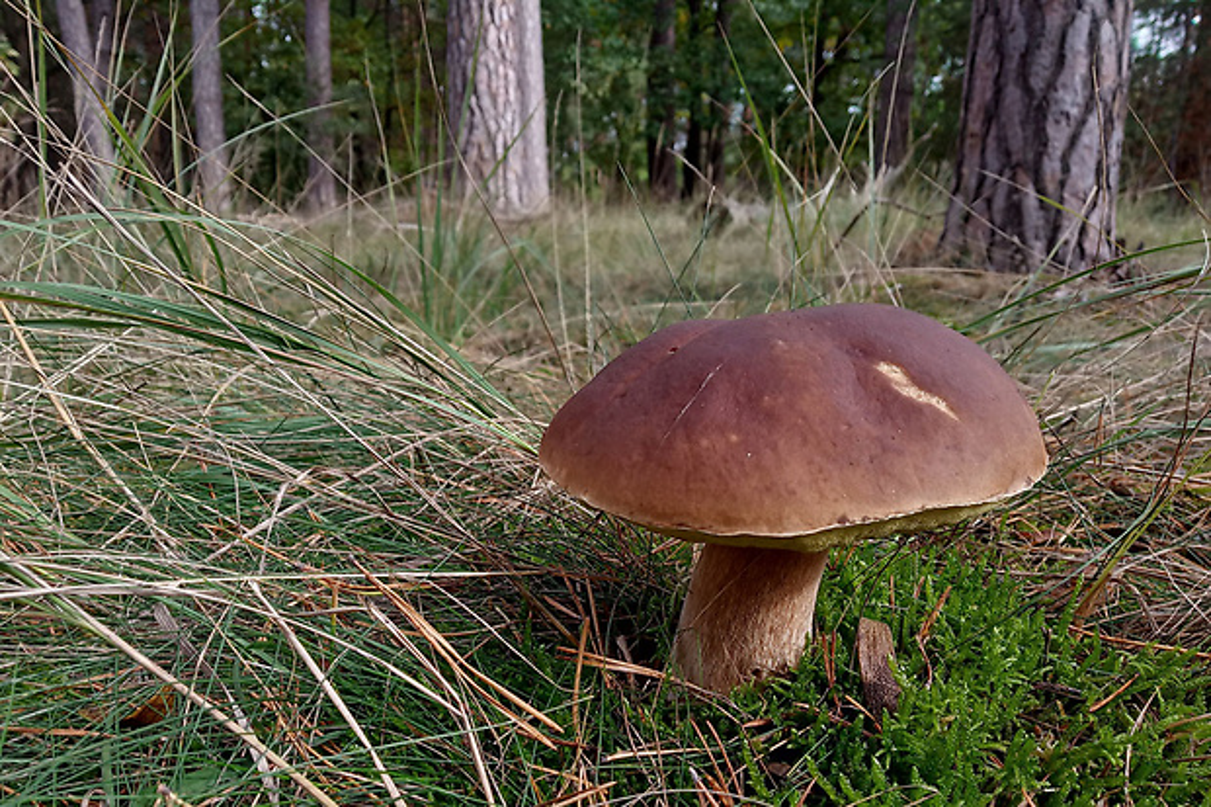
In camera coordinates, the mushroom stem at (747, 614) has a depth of 0.303 meters.
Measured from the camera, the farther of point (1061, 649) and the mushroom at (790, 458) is point (1061, 649).
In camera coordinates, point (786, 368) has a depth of 0.247 meters.
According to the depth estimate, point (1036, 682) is 0.307 meters from the camera.
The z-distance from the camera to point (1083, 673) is 0.308 meters.
